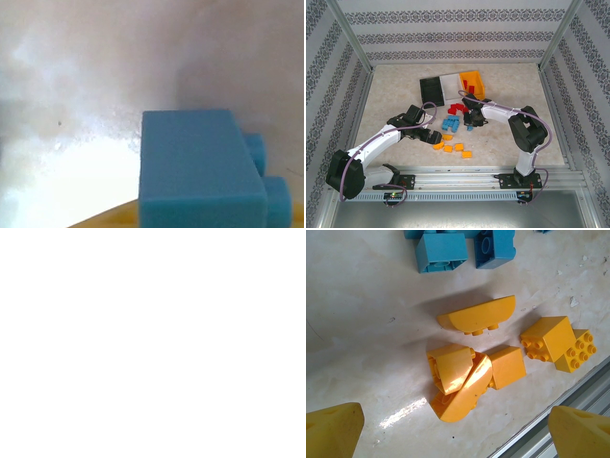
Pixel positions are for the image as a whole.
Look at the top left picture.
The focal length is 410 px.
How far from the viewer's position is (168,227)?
0.063 metres

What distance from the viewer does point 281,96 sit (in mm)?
89

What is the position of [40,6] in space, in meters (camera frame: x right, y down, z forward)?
(-0.026, -0.025, 0.097)

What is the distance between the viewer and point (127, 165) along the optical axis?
107mm

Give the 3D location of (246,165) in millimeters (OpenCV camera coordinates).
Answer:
(16, 8, 69)

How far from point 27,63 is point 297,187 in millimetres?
72

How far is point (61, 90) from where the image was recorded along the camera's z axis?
104 mm

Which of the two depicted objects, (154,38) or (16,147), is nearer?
(154,38)

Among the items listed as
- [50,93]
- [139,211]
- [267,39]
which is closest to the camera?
[139,211]

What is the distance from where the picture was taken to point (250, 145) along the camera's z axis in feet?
0.281

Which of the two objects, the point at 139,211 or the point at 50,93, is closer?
the point at 139,211

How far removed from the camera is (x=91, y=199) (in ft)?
0.378

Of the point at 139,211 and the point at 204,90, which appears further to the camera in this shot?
the point at 204,90

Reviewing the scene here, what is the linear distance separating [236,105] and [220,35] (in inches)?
0.65

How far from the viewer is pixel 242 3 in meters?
0.083

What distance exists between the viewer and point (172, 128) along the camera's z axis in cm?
8.3

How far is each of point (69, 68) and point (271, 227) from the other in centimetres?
5.9

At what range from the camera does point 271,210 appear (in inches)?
2.75

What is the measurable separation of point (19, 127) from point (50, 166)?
0.043ft

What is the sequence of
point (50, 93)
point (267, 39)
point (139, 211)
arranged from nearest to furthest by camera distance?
point (139, 211) < point (267, 39) < point (50, 93)

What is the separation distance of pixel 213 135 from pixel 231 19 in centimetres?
2.5

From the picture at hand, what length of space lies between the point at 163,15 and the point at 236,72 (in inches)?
0.82

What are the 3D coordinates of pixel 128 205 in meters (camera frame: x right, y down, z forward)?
(-0.005, 0.019, 0.089)
